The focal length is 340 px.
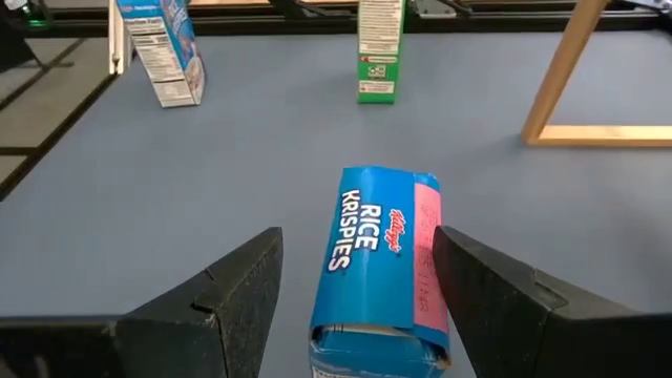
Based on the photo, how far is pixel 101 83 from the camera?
1.404 ft

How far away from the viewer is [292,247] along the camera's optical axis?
0.831ft

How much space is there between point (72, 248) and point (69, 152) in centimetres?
12.9

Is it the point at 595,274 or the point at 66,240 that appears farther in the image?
the point at 66,240

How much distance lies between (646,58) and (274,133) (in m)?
0.462

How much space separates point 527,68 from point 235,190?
37.1 centimetres

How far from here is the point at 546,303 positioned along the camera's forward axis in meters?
0.061

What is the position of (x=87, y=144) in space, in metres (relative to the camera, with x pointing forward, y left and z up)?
(0.346, 0.250, 0.043)

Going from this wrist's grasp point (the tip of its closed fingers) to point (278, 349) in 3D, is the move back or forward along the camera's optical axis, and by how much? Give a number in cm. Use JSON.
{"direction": "forward", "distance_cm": 9.6}

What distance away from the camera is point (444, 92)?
1.254 feet

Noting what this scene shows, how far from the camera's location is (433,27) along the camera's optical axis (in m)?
0.480

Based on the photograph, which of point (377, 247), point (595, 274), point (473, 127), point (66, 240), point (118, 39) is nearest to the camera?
point (377, 247)

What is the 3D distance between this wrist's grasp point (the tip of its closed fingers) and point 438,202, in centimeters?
3.6

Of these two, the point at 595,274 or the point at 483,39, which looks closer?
the point at 595,274

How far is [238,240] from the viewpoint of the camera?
25.9cm

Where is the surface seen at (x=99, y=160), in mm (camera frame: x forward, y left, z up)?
(329, 226, 25)

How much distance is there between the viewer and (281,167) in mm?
312

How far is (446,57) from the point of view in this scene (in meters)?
0.437

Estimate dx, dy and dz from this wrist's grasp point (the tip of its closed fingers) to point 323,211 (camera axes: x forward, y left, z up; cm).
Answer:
(16.6, 1.6, -0.2)

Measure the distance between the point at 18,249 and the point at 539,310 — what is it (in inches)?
13.63

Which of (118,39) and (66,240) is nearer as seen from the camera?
(66,240)

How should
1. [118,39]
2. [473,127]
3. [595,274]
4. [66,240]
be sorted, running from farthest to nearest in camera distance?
[118,39] > [473,127] > [66,240] > [595,274]

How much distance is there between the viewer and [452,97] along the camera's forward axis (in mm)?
375

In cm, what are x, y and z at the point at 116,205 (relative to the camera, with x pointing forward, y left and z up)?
(28.8, 18.4, -1.7)

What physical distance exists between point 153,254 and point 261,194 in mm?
94

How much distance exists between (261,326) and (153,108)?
37.6 centimetres

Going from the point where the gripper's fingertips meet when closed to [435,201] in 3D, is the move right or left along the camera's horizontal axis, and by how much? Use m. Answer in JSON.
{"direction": "right", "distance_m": 0.028}
